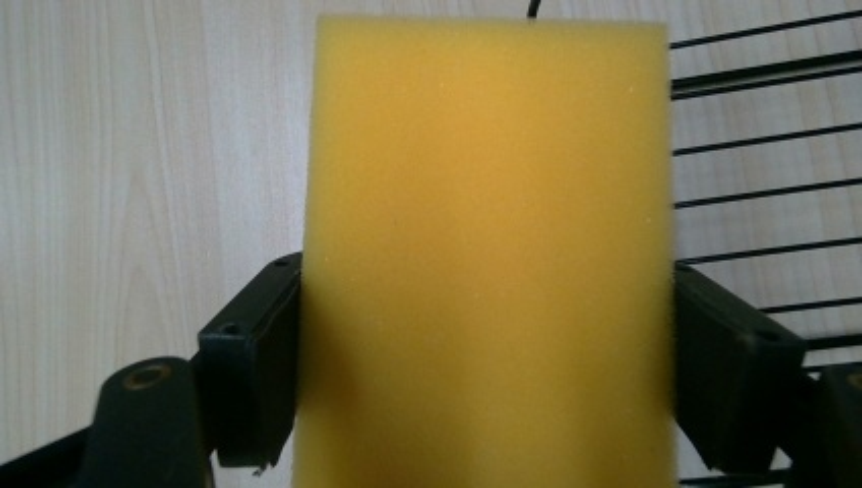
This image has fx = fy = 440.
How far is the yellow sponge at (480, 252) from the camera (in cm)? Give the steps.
Actual span ≈ 6.0 cm
Endpoints: (303, 252), (669, 252)
Apparent span = 669 - 303 = 366 px
Distance from the camera = focal length * actual span / apparent span = 440 * 6.0 / 366 = 7.2 cm
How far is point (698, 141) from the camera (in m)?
0.173
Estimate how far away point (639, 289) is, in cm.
7.0
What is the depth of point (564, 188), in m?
0.070
